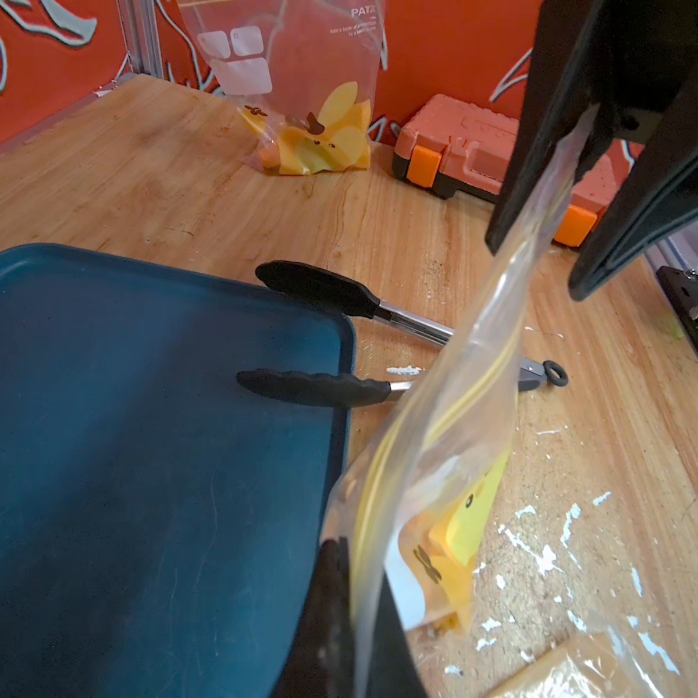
To line the tool tip up with the blue tray at (114,573), do you move up or down in the image?
Direction: down.
Along the gripper's pointing direction, would the blue tray at (114,573) lie beyond a 12 cm advance?
No
in the cam frame, jaws up or down toward the bag at (292,54)
Up, as the camera sees it.
